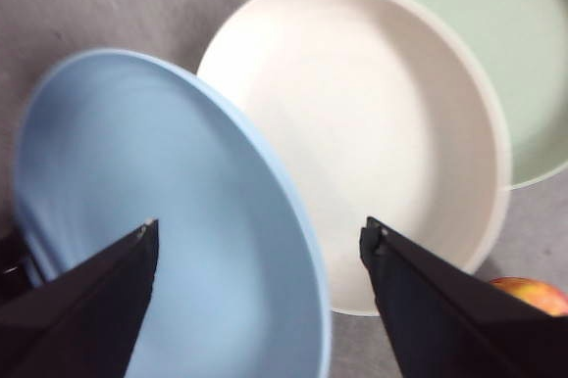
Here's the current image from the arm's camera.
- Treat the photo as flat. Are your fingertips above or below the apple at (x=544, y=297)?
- Above.
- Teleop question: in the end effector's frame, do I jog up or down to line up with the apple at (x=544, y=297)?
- Down.
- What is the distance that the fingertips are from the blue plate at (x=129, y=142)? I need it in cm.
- 12.5 cm.
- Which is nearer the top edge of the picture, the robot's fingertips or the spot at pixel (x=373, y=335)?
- The robot's fingertips.
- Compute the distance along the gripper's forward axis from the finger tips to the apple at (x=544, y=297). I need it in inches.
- 5.8 in.
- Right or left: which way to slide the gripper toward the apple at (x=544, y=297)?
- Right.
